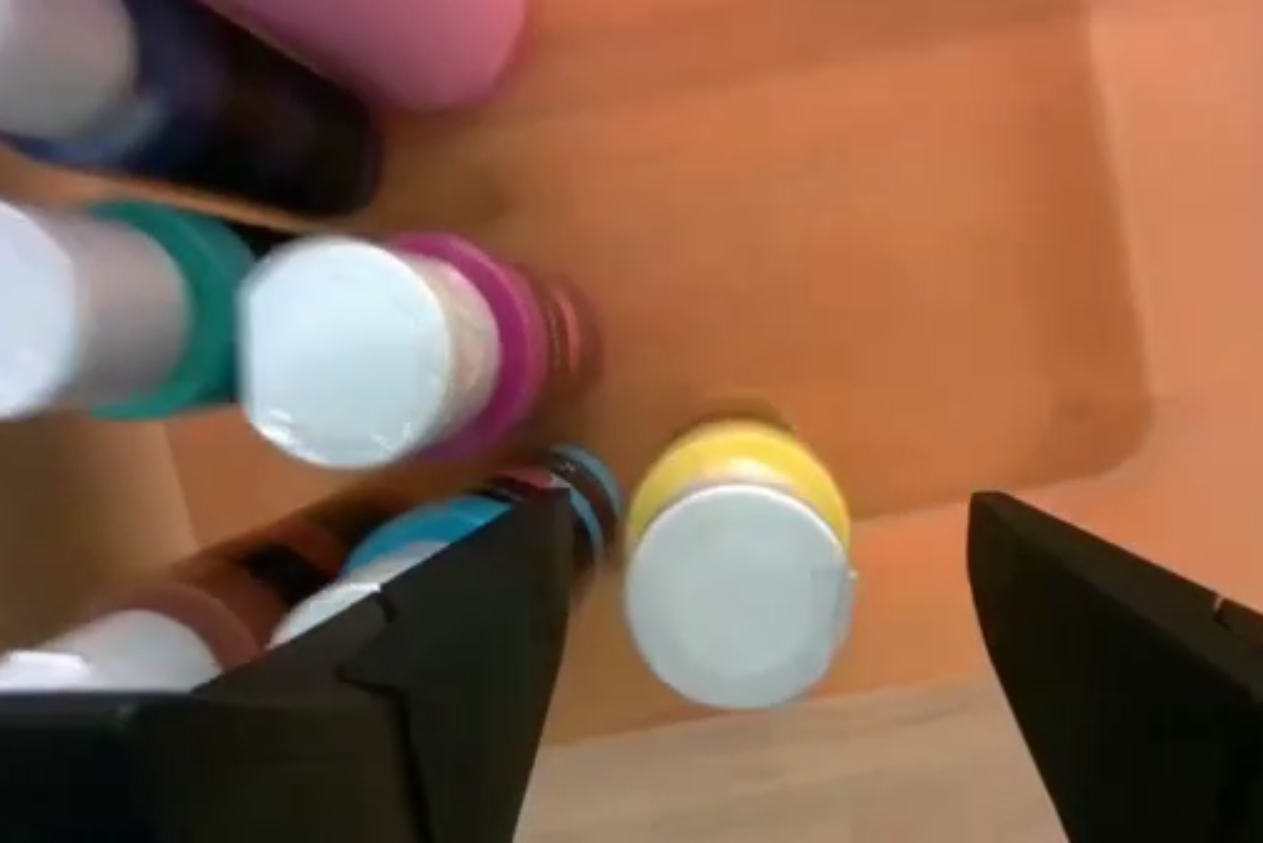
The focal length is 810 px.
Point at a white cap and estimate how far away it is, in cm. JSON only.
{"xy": [36, 293], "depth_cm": 9.5}
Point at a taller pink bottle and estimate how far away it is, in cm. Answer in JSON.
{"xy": [398, 13], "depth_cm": 14.2}
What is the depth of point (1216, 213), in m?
0.182
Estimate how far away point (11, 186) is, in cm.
19.3
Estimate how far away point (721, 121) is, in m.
0.186
